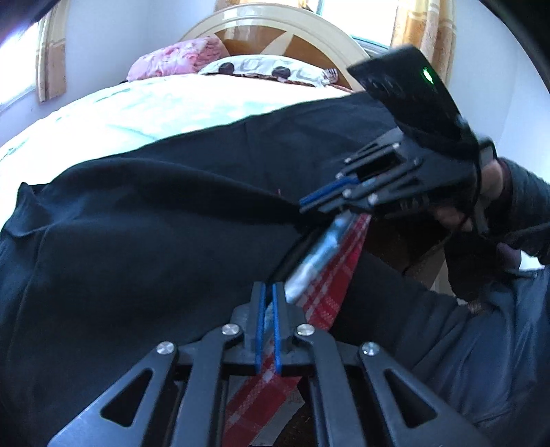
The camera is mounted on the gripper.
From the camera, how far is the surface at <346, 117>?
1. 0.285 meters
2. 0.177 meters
1

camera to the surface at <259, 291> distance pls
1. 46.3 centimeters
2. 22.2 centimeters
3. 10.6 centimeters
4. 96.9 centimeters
3

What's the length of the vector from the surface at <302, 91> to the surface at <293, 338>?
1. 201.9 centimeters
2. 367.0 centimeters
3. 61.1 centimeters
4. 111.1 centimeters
3

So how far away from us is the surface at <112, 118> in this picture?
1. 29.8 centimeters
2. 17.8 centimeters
1

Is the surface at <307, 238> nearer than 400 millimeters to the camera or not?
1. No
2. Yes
2

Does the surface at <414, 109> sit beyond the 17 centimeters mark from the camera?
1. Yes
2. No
2

